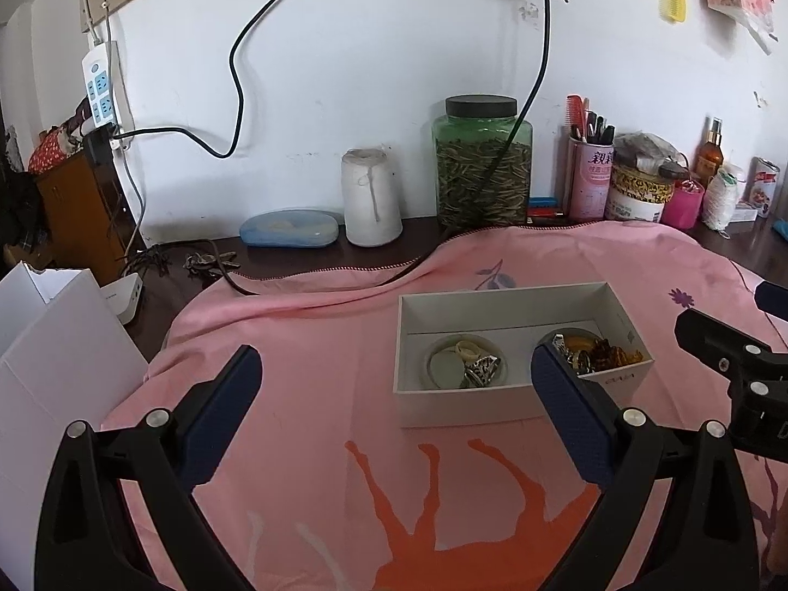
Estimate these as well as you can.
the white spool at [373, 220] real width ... 67 mm
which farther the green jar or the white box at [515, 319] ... The green jar
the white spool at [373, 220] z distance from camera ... 404 mm
